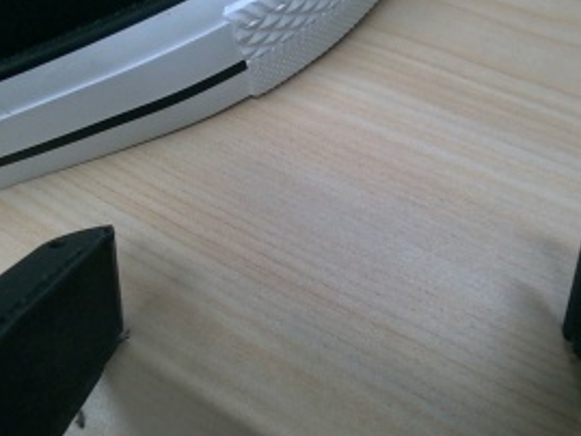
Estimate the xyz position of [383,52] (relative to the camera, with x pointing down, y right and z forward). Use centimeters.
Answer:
(-4.9, 2.8, 13.8)

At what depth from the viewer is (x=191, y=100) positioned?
12.4 cm

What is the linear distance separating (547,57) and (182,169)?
10.8 cm

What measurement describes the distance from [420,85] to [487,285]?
0.194 ft

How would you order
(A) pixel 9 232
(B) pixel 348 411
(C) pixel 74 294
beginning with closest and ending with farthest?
1. (C) pixel 74 294
2. (B) pixel 348 411
3. (A) pixel 9 232

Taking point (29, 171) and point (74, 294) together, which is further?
point (29, 171)

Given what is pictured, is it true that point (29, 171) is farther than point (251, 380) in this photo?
Yes

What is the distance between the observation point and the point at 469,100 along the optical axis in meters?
0.130

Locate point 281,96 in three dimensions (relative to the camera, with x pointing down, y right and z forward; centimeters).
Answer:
(-3.5, -0.2, 13.4)

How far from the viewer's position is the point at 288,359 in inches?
4.00

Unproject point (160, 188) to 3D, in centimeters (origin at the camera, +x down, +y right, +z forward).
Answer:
(-0.8, -3.3, 12.1)

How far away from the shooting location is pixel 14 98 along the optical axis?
10.9 cm

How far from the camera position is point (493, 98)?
5.10 inches

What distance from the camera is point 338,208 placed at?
0.118m

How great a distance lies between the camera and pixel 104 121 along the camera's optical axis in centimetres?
12.1

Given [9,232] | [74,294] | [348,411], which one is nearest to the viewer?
[74,294]

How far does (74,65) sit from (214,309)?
65 millimetres

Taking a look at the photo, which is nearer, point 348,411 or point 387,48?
point 348,411

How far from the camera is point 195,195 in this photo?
0.120 metres

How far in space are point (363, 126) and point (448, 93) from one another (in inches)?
1.08

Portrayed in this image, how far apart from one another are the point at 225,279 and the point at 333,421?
0.039 meters

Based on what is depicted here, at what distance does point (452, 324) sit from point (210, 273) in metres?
0.056

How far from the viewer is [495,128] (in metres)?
0.125
